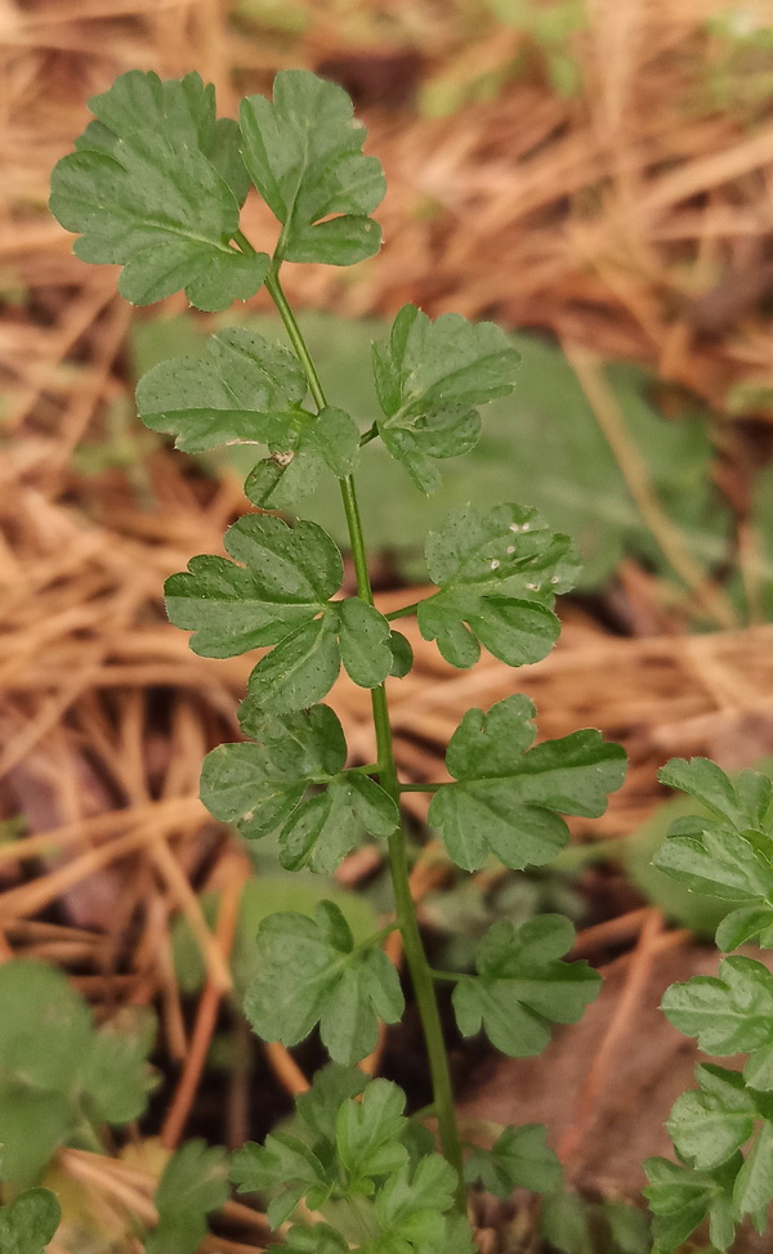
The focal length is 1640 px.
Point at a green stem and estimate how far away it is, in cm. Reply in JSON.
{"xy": [394, 792], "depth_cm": 12.5}
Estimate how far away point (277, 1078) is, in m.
0.165
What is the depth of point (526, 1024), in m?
0.130
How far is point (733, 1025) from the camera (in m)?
0.116
